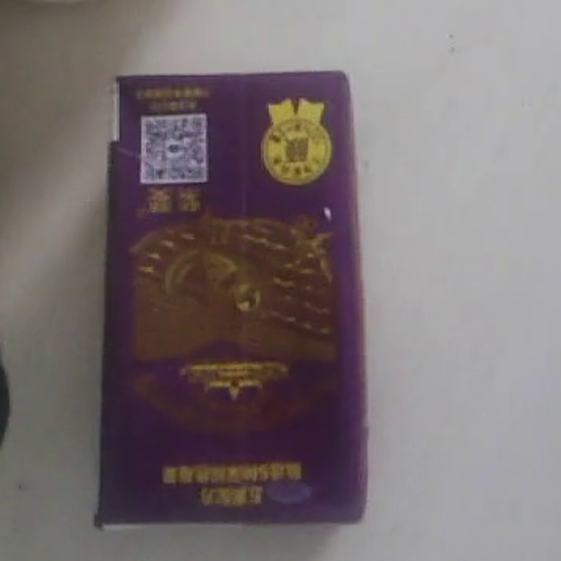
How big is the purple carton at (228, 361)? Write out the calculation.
Real size ≈ 8.1 cm
Endpoints: (223, 76), (232, 520)
Size in pixels = sqrt((232 - 223)^2 + (520 - 76)^2) = 444 px
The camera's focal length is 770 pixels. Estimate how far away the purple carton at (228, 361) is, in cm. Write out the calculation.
Distance from the camera = focal length * real size / size in pixels = 770 * 8.1 / 444 = 14.0 cm
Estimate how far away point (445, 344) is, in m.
0.17
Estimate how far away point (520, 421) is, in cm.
16.7
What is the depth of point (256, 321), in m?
0.14
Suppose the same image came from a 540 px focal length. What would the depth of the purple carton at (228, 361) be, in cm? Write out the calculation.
Distance from the camera = focal length * real size / size in pixels = 540 * 8.1 / 444 = 9.9 cm
